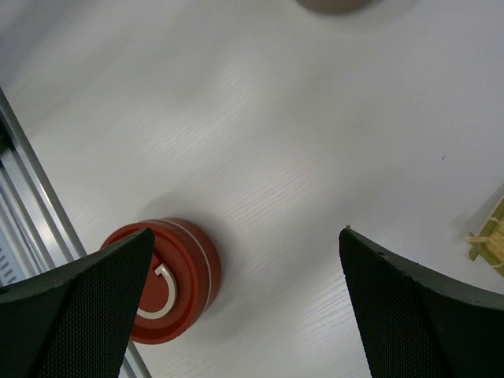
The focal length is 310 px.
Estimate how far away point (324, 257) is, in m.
0.305
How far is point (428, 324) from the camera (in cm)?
7.6
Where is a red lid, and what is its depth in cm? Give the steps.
Position in the image: (183, 283)
Endpoints: (151, 220), (185, 330)
Size in the image = √((185 − 151)² + (330 − 220)²) = 115 px
Actual size ≈ 10.4 cm
Distance from the camera = focal length × actual size ÷ size in the image = 310 × 10.4 ÷ 115 = 28.0 cm
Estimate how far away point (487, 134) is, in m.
0.267
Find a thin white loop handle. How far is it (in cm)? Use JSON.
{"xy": [161, 271], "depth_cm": 28.3}
